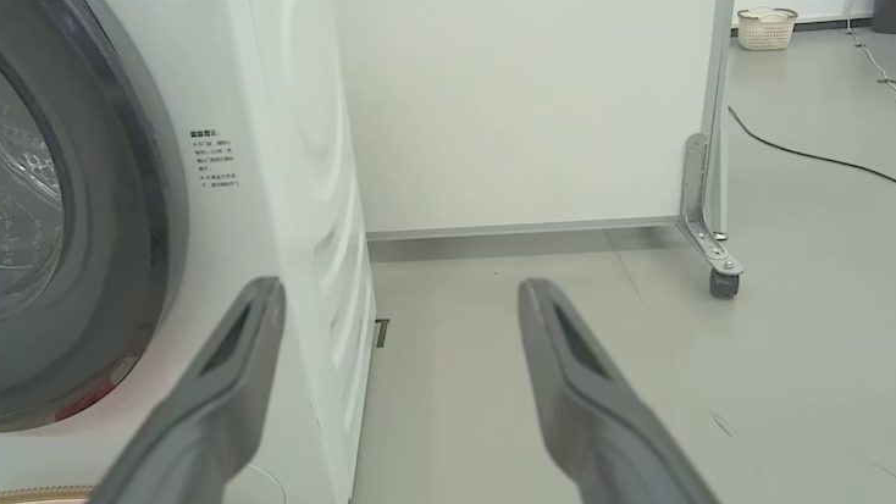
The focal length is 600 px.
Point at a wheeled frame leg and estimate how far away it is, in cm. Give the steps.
Position in the image: (704, 239)
Edge pixels: (685, 152), (724, 298)
Span in pixels = sqrt((724 - 685)^2 + (298 - 152)^2) = 151 px
Actual span: about 25.9 cm
Distance = focal length * actual span / span in pixels = 600 * 25.9 / 151 = 102.9 cm
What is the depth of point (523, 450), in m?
0.745
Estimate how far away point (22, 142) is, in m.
0.464
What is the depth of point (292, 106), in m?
0.522
